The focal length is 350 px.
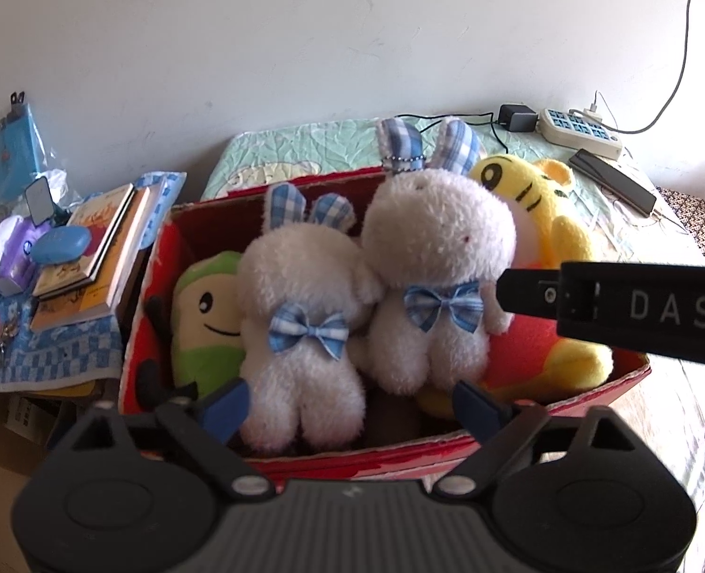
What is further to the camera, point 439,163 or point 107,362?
point 107,362

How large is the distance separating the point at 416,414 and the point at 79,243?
1.513ft

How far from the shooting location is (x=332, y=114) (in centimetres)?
55.7

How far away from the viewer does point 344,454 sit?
12.9cm

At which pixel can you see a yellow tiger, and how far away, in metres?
(552, 220), 0.166 metres

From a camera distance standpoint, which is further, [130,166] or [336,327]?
[130,166]

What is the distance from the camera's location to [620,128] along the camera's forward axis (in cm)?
54.5

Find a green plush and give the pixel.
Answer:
(208, 324)

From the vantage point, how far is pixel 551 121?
0.485 m

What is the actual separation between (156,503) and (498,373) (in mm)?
174

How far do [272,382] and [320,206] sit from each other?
124mm

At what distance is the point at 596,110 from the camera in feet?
1.621

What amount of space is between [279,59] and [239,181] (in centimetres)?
21.9

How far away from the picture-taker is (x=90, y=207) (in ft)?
1.496

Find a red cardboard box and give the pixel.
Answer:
[594,399]

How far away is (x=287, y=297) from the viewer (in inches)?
6.28

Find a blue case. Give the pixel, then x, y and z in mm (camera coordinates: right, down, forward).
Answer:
(62, 244), at (-402, -62, 360)

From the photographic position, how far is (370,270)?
0.545 feet

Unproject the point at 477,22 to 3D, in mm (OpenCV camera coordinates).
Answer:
(200, -431, 423)

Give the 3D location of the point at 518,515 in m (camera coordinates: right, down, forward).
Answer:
(0.029, 0.039, 0.046)
